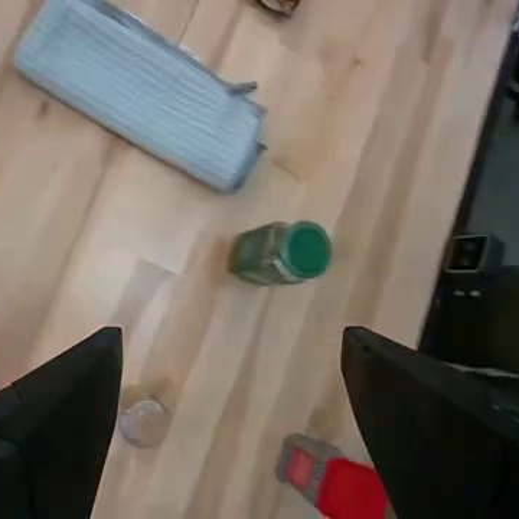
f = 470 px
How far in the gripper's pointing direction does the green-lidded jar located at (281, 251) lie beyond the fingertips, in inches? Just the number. 9.3
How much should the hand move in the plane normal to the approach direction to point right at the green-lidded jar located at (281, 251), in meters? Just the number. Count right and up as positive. [+0.057, -0.055]
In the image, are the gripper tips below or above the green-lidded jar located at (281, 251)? below
